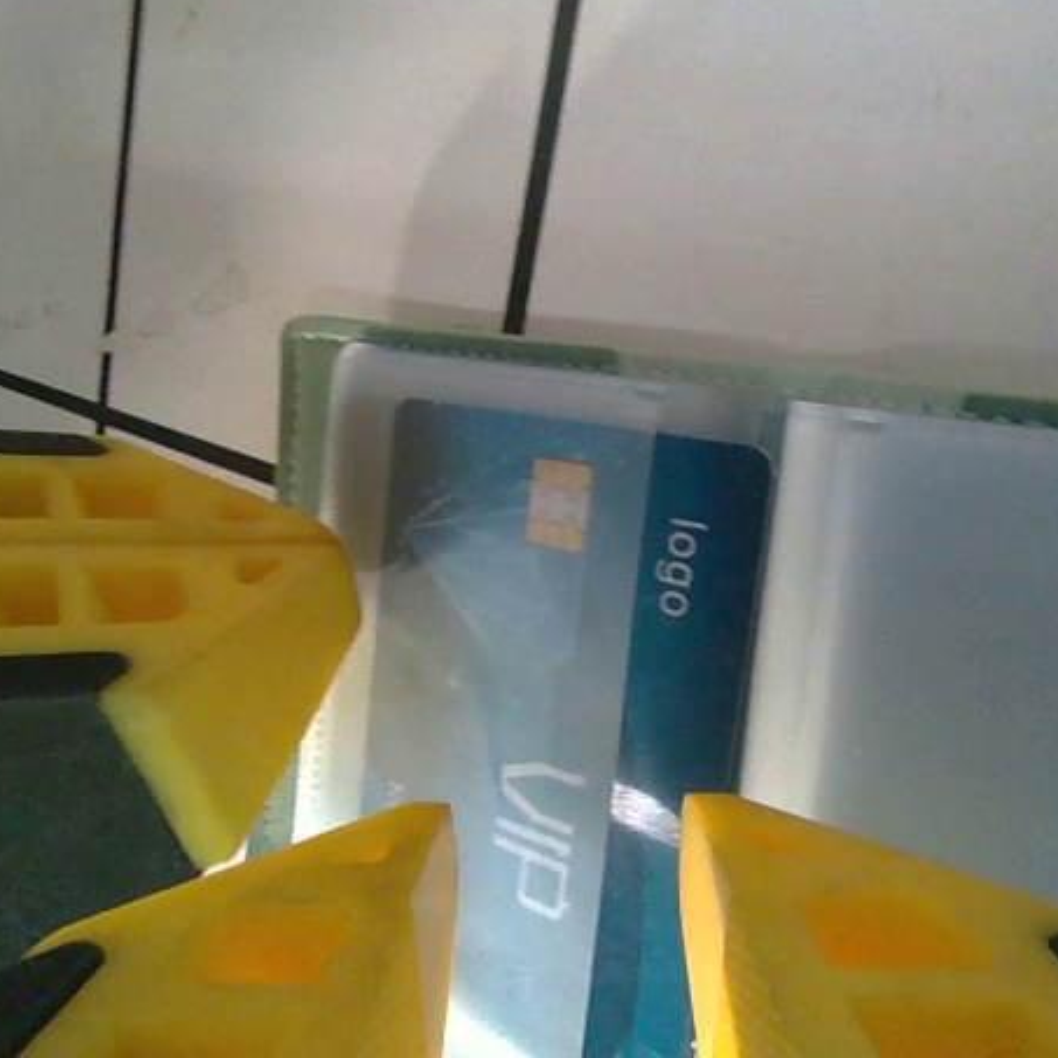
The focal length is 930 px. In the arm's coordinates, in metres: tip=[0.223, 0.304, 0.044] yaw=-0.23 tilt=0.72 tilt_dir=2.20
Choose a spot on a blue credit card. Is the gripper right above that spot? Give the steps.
Blue credit card: pixel (568, 585)
Where the gripper would land: (658, 791)
Offset right in the image ≈ -0.012 m
Offset up in the image ≈ 0.024 m
Image right, in the arm's axes = (cos(yaw), sin(yaw)) = (cos(-0.23), sin(-0.23)) = (0.974, -0.228)
Image up, in the arm's axes = (-sin(yaw), cos(yaw)) = (0.228, 0.974)
Move = offset right * image right + offset up * image up = -0.012 * (0.974, -0.228) + 0.024 * (0.228, 0.974) = (-0.006, 0.026) m
Goal = tip + move = (0.223, 0.304) + (-0.006, 0.026) = (0.217, 0.330) m
Distance to move = sqrt((-0.006)^2 + 0.026^2) = 0.027 m
Lined up (within 0.02 m)? 0.027 >= 0.02, so no
